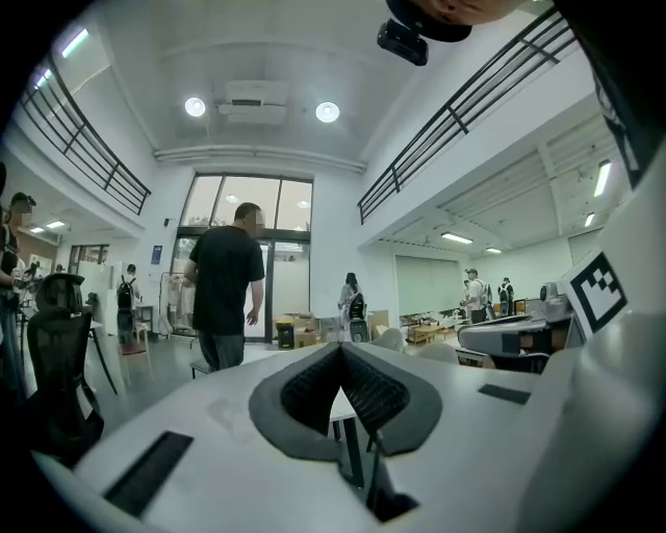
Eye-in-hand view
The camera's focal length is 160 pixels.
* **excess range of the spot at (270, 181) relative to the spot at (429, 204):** 1.88 m.
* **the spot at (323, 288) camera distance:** 3.57 m.
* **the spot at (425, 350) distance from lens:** 0.94 m.
